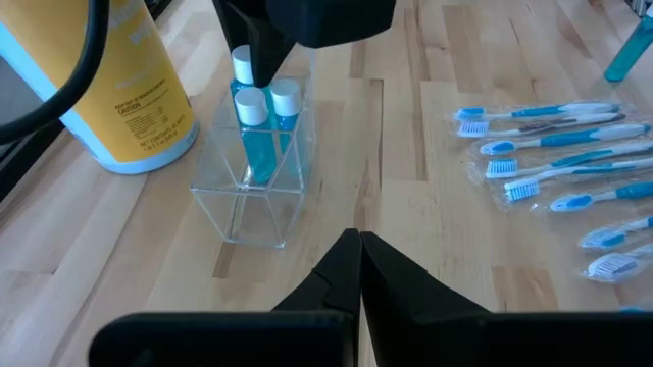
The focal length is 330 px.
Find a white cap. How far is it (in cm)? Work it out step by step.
Location: (284, 87)
Opposite edges: (272, 98), (299, 96)
Span in the image = √((299 - 272)² + (98 - 96)²) = 27 px
Real span ≈ 2.0 cm
Depth = focal length · real span / span in the image = 330 · 2.0 / 27 = 24.4 cm
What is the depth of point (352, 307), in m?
0.061
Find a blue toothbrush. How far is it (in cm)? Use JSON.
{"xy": [576, 202], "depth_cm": 27.6}
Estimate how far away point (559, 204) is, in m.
0.278
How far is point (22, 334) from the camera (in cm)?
24.0
